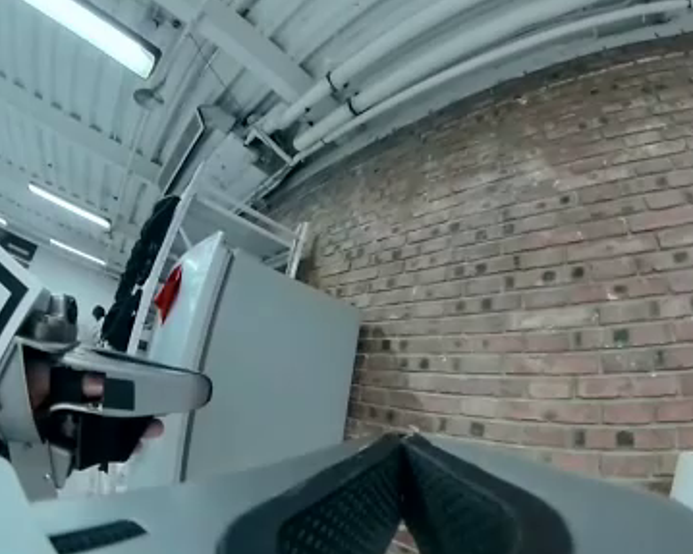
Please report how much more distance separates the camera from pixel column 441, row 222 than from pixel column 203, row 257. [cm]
28.0 cm.
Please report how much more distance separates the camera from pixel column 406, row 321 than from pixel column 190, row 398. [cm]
76.2 cm.
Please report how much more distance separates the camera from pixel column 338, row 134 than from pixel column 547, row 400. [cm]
95.9 cm.
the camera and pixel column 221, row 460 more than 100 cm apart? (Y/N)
N.
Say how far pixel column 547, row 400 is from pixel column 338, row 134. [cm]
151.4 cm.
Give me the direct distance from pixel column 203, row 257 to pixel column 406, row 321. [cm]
62.6 cm.
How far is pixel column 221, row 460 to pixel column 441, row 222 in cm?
96.3 cm.
